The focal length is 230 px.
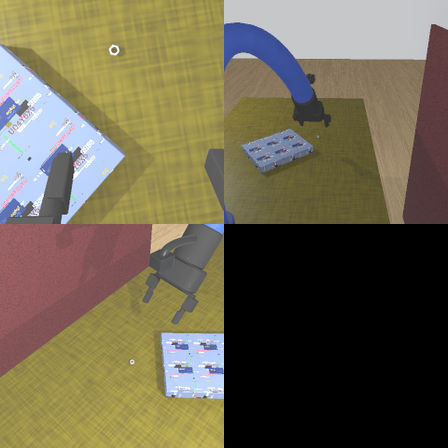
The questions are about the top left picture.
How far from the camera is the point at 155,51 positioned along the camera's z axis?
0.24m

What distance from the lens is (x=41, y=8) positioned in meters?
0.23

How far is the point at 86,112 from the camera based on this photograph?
24.0 centimetres

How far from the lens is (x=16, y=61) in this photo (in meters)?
0.21

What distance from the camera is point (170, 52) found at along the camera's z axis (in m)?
0.24

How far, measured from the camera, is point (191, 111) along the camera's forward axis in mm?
243

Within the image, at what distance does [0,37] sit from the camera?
234 millimetres
